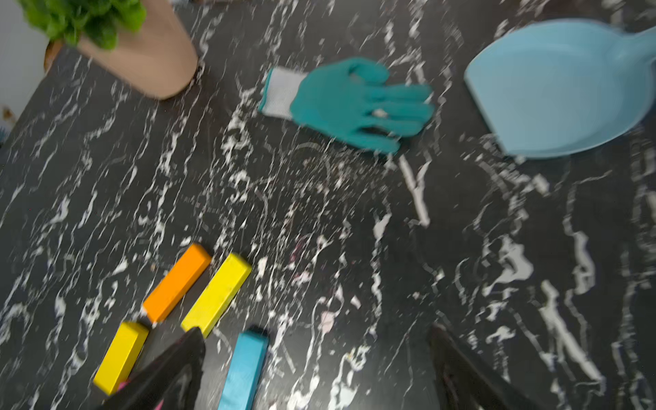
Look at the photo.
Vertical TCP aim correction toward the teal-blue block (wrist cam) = down
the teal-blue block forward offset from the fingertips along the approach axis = 0.073 meters
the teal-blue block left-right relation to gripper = left
